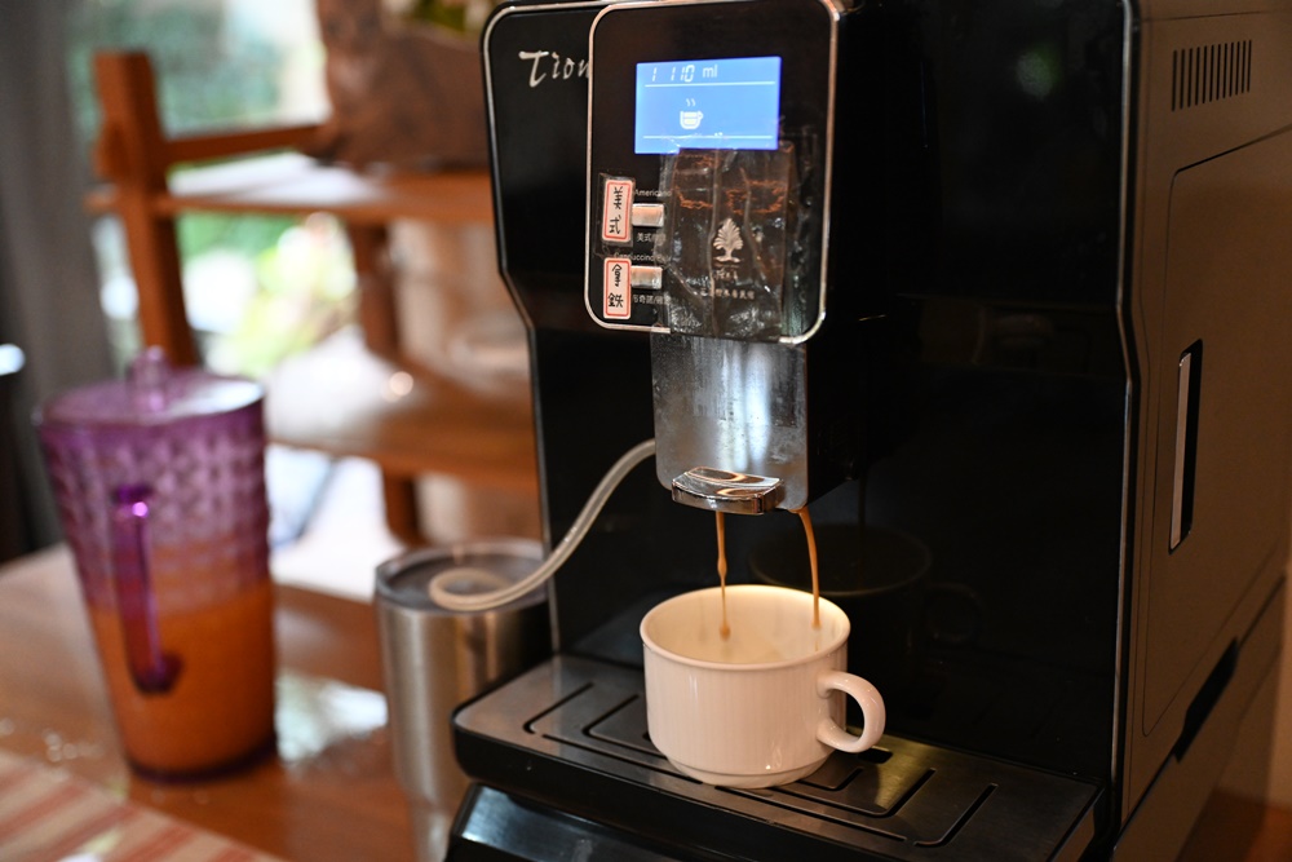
closer to viewer the cup handle at (138, 591) vs the white ceramic cup:
The white ceramic cup
distance camera to the white hose:
103.0 cm
closest to lens, the purple tumbler or pixel (1021, 495):
Pixel (1021, 495)
